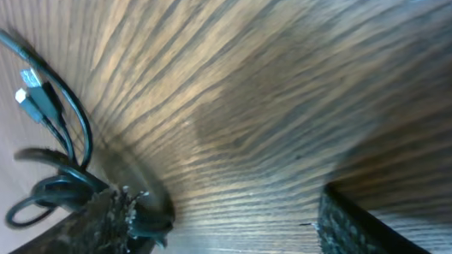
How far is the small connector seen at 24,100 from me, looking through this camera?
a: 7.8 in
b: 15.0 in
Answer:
a
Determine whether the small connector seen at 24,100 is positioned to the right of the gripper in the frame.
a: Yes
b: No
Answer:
b
